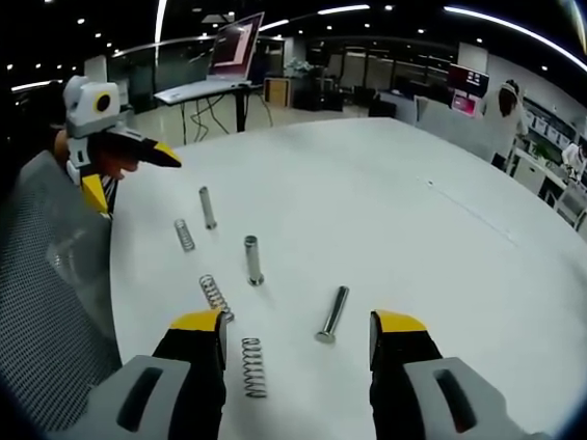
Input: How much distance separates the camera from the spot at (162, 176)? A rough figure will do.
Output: 0.40 metres.
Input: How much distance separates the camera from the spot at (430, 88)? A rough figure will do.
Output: 2.95 metres.
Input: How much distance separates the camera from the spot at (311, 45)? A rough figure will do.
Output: 4.27 metres.
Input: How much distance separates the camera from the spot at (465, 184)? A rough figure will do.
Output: 0.46 metres.
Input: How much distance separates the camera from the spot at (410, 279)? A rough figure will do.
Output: 0.22 metres.
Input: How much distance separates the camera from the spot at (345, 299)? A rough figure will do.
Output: 0.20 metres.
